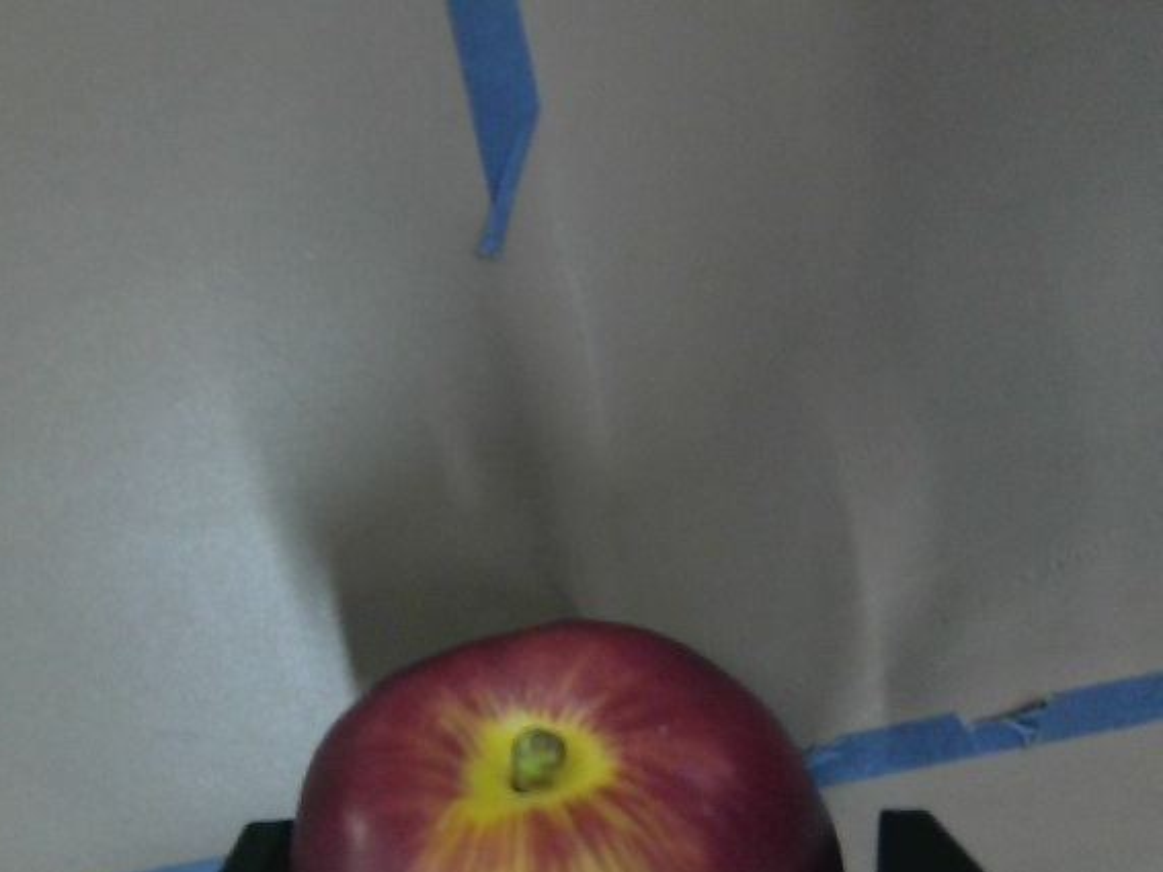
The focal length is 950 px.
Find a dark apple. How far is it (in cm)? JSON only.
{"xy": [554, 805], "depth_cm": 12.2}
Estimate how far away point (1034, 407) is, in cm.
14.9
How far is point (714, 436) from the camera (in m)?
0.15
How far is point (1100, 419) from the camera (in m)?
0.15
